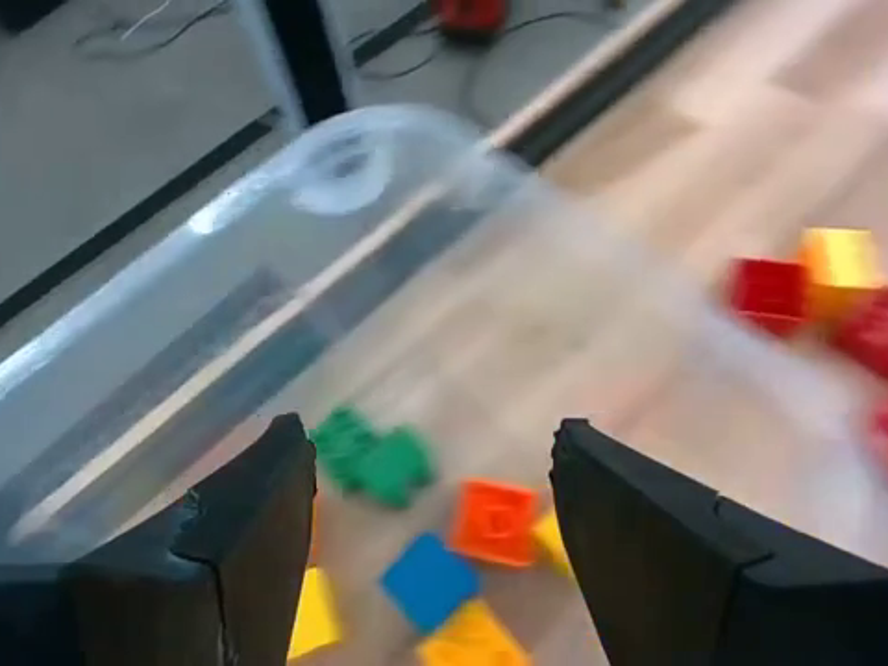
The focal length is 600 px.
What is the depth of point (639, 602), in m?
0.07
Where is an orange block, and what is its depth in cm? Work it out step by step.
Pixel: (496, 505)
Edges: (490, 562), (505, 486)
Size in the image = sqrt((505 - 490)**2 + (562 - 486)**2) = 77 px
Actual size ~ 3.2 cm
Depth = focal length * actual size / size in the image = 600 * 3.2 / 77 = 24.9 cm
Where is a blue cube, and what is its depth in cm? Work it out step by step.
Pixel: (431, 579)
Edges: (401, 612), (457, 556)
Size in the image = sqrt((457 - 401)**2 + (612 - 556)**2) = 79 px
Actual size ~ 3.2 cm
Depth = focal length * actual size / size in the image = 600 * 3.2 / 79 = 24.3 cm
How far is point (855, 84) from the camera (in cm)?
35.0
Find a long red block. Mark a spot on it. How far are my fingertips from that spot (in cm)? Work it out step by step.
Where the fingertips would meet: at (436, 443), depth ~ 11.0 cm
Long red block: at (768, 283), depth ~ 28.2 cm
Ahead = object depth - fingertip depth = 28.2 - 11.0 = 17.2 cm
Right of the fingertips ~ 17.4 cm
Down from the fingertips ~ -4.5 cm
Straight-line distance = sqrt(ahead**2 + right**2 + down**2) = sqrt(17.2**2 + 17.4**2 + (-4.5)**2) = 24.9 cm
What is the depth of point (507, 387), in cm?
30.7
